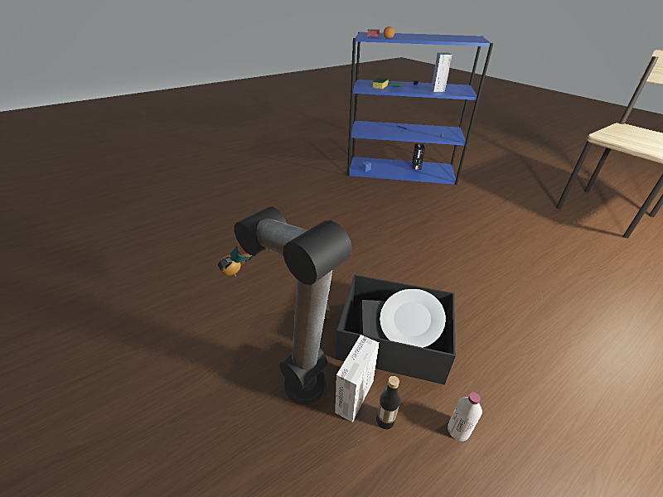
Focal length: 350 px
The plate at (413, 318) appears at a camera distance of 4ft.
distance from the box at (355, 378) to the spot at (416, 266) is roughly 3ft
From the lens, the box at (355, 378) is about 3ft away.
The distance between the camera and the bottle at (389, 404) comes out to 3ft.
